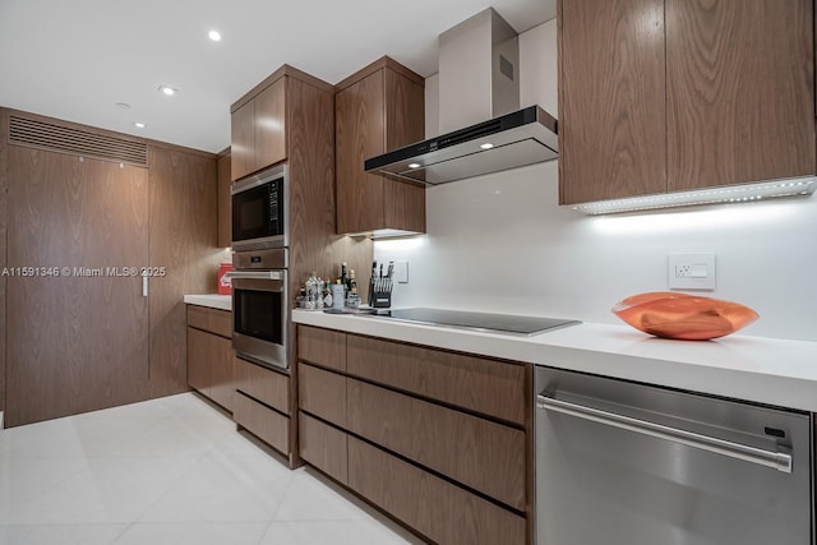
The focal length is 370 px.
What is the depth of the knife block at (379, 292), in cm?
224.4
